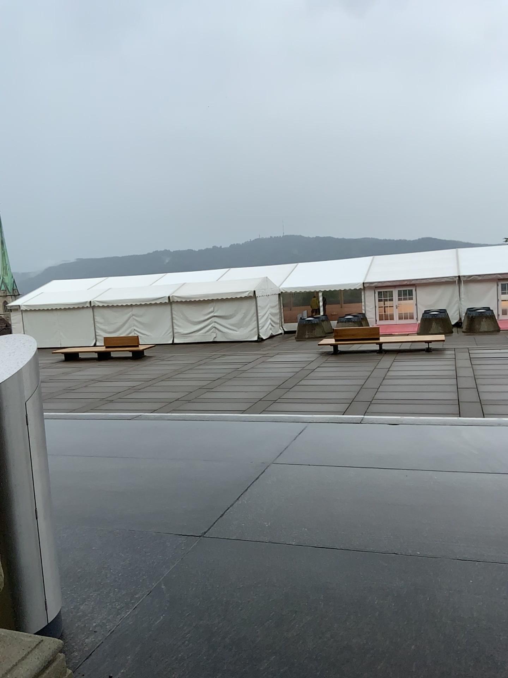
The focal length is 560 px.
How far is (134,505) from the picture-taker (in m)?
3.76

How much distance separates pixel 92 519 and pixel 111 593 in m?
0.97

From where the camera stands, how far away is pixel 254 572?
281 cm

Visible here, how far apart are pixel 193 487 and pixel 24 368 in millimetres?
2088

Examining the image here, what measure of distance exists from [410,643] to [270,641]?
55 centimetres

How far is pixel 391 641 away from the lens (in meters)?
2.21

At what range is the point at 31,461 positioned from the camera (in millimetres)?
2223

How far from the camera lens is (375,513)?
3.44 m

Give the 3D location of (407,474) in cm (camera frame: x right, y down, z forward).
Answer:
(111, 99, 410)

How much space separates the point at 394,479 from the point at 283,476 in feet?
2.61

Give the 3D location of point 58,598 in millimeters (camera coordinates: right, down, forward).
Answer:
(-827, 1098, 2375)

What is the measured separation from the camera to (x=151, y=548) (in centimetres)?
315

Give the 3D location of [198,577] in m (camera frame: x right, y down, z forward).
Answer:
(-0.28, 1.19, 2.79)

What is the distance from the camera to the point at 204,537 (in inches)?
128

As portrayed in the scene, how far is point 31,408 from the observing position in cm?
226

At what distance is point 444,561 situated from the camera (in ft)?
9.23
